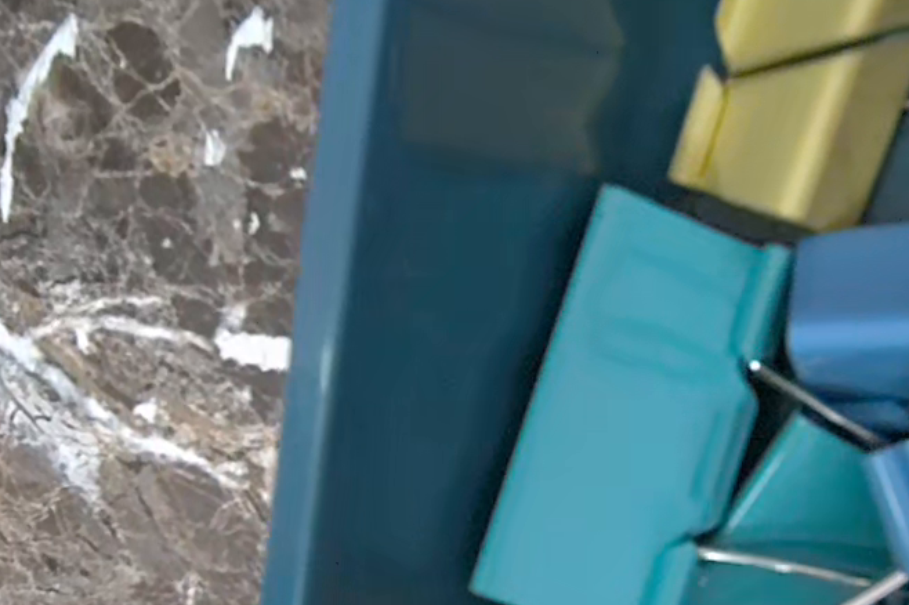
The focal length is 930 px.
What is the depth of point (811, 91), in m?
0.109
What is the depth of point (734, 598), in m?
0.117
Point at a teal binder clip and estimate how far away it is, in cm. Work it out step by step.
Position in the image: (640, 417)
Endpoints: (534, 390), (740, 458)
Apparent span = sqrt((740 - 534)^2 + (458 - 390)^2) = 217 px
True span ≈ 2.7 cm
Distance from the camera = focal length * true span / apparent span = 930 * 2.7 / 217 = 11.6 cm
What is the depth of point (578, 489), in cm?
11.5
